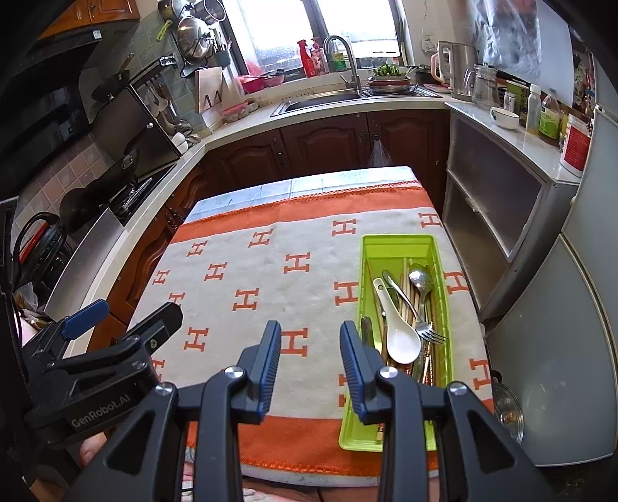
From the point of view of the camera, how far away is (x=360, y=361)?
88mm

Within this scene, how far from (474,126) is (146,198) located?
3.744ft

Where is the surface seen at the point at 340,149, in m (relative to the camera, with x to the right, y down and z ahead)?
(0.133, -0.501, 0.921)

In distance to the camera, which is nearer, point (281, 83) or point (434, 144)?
point (434, 144)

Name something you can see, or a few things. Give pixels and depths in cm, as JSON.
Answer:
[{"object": "fork", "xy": [427, 330], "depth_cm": 26.5}, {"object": "white ceramic spoon", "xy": [400, 331], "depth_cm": 27.2}, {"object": "grey cabinet", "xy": [498, 200], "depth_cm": 55.2}, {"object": "lime green utensil tray", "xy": [397, 243], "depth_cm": 35.4}]

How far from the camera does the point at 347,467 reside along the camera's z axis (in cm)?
19.3

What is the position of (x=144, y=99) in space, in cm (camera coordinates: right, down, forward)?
(-83.8, -84.4, 74.3)

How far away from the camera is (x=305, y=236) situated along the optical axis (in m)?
0.457

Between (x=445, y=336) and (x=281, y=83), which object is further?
(x=281, y=83)

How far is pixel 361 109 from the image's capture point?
2.525 ft

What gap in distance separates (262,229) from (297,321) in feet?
0.800

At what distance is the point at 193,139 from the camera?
3.093ft

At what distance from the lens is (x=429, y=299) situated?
308 millimetres

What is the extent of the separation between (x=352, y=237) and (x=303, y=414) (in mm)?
307

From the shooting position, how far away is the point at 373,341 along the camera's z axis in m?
0.260

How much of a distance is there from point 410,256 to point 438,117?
0.817 metres

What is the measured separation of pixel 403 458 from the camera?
0.041 meters

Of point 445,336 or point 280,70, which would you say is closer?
point 445,336
